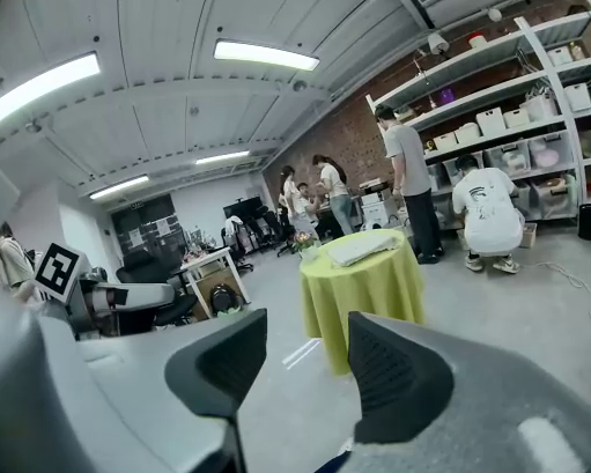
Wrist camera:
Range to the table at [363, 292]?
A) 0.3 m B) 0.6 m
B)
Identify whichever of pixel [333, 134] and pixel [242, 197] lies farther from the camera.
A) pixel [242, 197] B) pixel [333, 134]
A)
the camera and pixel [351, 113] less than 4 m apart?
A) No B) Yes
B)
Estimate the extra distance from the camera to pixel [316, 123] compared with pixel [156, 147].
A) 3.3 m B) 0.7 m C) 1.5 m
B)
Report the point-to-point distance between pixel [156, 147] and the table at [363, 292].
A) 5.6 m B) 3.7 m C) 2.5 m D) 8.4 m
B)
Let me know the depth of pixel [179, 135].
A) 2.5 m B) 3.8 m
A)
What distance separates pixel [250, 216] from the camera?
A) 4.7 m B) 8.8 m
A)
